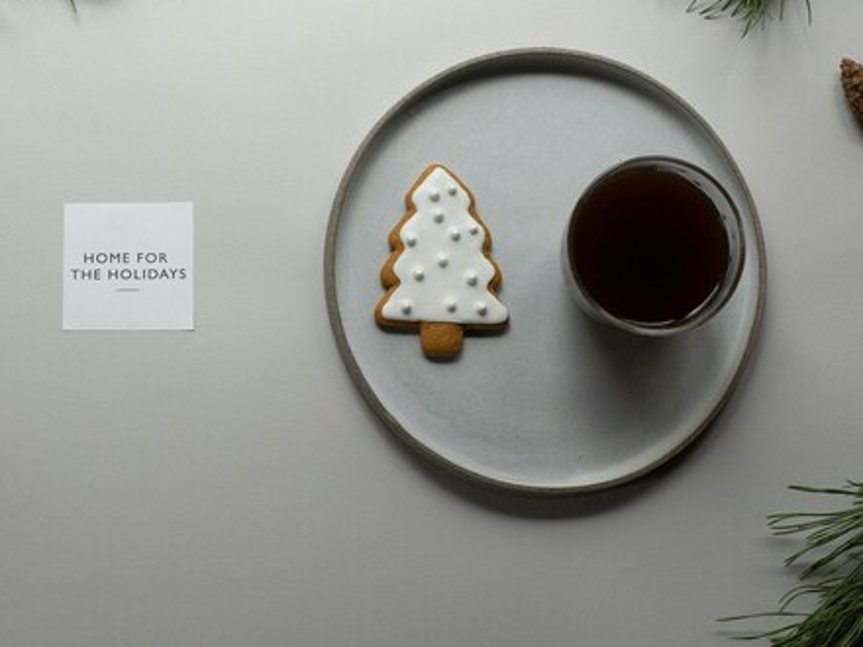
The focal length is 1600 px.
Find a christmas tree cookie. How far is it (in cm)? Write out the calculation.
Position in the image: (440, 267)
Endpoints: (438, 165), (444, 359)
Size in the image = sqrt((444 - 438)^2 + (359 - 165)^2) = 194 px
True size: about 9.3 cm
Depth = focal length * true size / size in the image = 1600 * 9.3 / 194 = 76.7 cm
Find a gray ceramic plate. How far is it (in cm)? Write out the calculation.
Position in the image: (546, 348)
Endpoints: (491, 57), (577, 489)
Size in the image = sqrt((577 - 491)^2 + (489 - 57)^2) = 440 px
True size: about 21.3 cm
Depth = focal length * true size / size in the image = 1600 * 21.3 / 440 = 77.5 cm
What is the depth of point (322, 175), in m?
0.79
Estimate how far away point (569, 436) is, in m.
0.77
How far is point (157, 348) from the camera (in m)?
0.79
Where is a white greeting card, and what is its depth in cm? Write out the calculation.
Position in the image: (128, 267)
Endpoints: (63, 283), (193, 249)
Size in the image = sqrt((193 - 63)^2 + (283 - 249)^2) = 134 px
True size: about 6.6 cm
Depth = focal length * true size / size in the image = 1600 * 6.6 / 134 = 78.8 cm
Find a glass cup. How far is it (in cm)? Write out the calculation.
Position in the image: (654, 246)
Endpoints: (569, 285), (736, 208)
Size in the image = sqrt((736 - 569)^2 + (285 - 208)^2) = 184 px
True size: about 8.4 cm
Depth = focal length * true size / size in the image = 1600 * 8.4 / 184 = 73.0 cm
